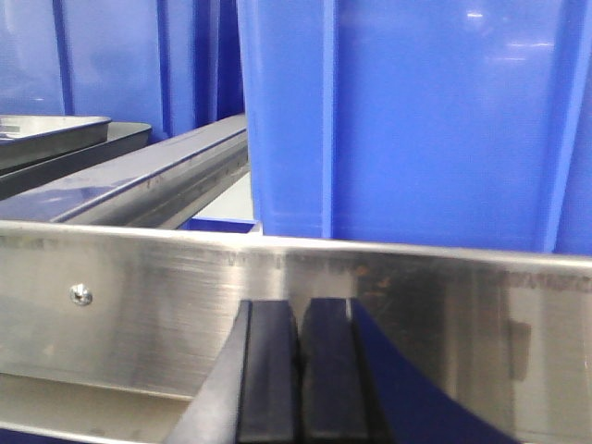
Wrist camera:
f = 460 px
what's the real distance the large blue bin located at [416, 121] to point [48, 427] ~8.3 in
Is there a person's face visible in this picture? No, there isn't.
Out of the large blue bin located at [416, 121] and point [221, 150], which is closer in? That would be the large blue bin located at [416, 121].
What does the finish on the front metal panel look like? It has a brushed, slightly shiny finish with some darker smudges and reflections.
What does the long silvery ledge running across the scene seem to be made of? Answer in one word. Metal
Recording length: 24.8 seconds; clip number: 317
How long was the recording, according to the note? The recording was 24.8 seconds long.
